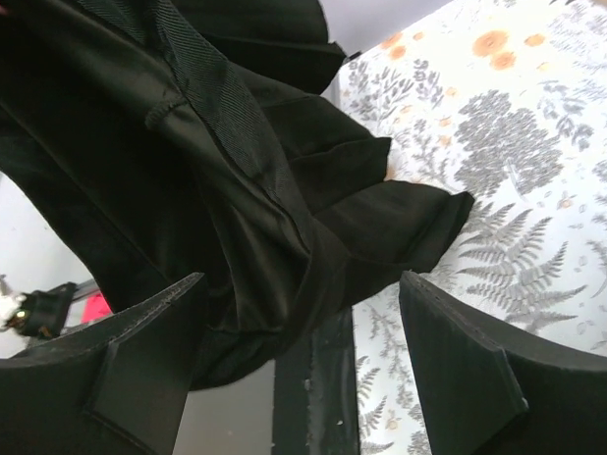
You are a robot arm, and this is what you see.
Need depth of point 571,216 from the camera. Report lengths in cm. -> roughly 35.6 centimetres
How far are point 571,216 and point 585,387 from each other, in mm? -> roughly 376 millimetres
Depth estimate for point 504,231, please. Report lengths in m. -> roughly 0.389 metres
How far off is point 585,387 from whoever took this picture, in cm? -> roughly 4.9 centimetres
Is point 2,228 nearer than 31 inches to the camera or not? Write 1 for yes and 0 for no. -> 0
